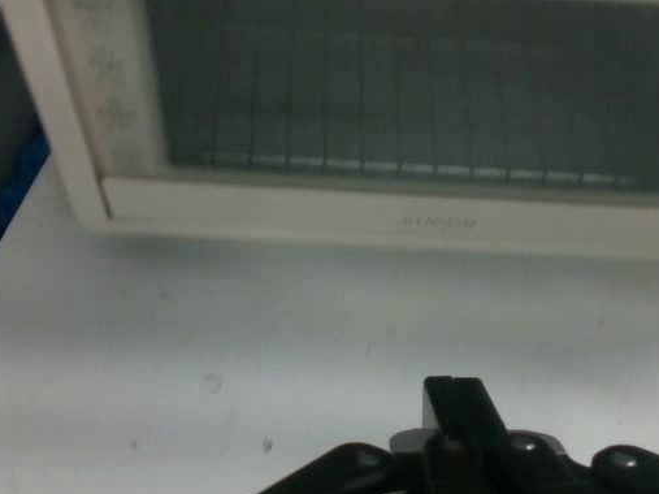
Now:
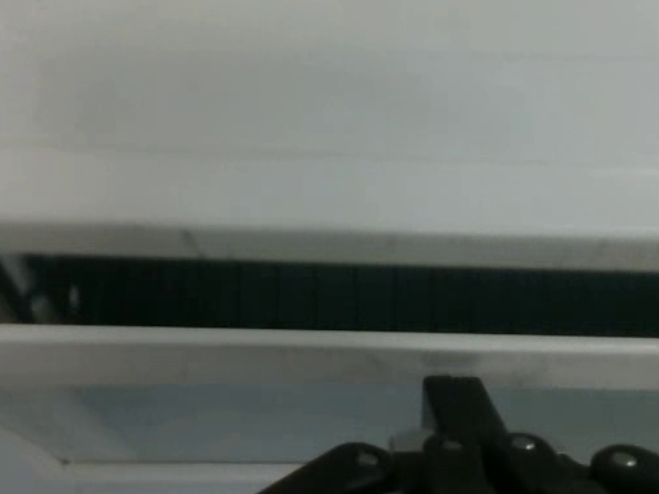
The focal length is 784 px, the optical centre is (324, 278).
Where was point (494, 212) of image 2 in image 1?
out of view
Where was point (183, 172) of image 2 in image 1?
out of view
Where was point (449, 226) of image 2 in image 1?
out of view
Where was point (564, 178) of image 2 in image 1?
out of view
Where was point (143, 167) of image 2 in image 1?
out of view
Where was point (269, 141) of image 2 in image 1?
out of view
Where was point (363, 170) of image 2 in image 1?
out of view
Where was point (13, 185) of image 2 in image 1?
out of view
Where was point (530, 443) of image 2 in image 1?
on the gripper
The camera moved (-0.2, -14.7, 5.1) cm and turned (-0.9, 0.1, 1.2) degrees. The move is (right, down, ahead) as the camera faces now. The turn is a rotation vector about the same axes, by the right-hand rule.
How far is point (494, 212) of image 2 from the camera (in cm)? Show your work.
Match in image 1: out of view, so can't triangulate
Depth by eye ≈ 18.5 cm
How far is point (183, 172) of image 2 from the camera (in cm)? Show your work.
Match in image 1: out of view, so can't triangulate
Depth by eye ≈ 18.4 cm
